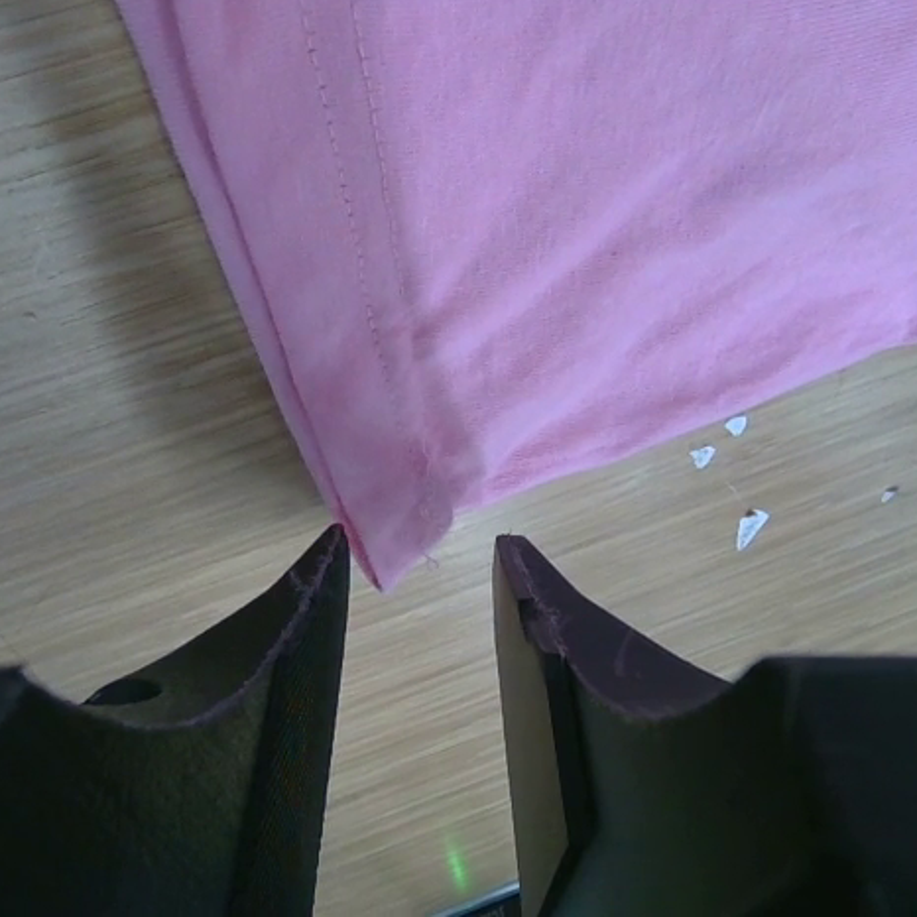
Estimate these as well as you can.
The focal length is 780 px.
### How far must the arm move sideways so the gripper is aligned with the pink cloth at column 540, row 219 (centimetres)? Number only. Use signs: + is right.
+1.9

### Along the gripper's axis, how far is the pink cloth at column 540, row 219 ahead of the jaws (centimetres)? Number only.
2.6

